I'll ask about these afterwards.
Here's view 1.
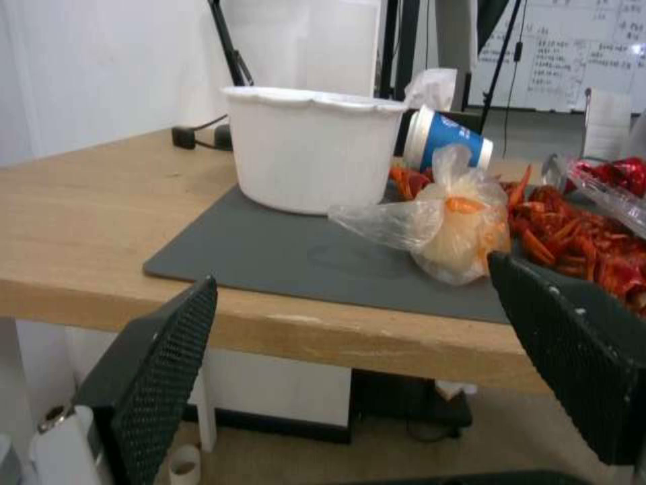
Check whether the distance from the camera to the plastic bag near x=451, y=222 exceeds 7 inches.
Yes.

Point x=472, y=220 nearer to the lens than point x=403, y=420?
Yes.

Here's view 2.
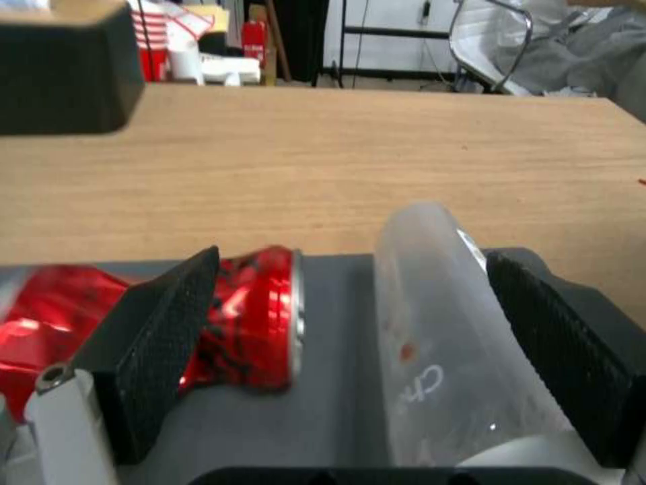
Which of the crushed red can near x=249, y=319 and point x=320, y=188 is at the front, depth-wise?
It's the crushed red can near x=249, y=319.

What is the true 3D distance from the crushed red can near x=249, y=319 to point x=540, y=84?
That's roughly 59.5 inches.

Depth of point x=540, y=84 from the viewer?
About 49.9 inches from the camera.

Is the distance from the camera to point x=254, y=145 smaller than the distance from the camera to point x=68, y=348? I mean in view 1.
Yes.

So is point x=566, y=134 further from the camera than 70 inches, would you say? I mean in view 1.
Yes.

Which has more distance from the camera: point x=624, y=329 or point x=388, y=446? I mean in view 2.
Point x=388, y=446 is deeper.

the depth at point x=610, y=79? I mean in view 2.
Looks like 44.7 inches.

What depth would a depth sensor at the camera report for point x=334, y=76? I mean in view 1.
I'd estimate 29.0 inches.

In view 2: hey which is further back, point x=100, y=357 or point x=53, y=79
Point x=53, y=79 sits farther back.

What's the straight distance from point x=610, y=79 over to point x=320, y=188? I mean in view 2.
Just about 54.1 inches.

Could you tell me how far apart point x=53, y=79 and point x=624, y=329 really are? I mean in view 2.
Estimated: 15.7 inches.

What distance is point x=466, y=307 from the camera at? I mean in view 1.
Approximately 9.1 inches.

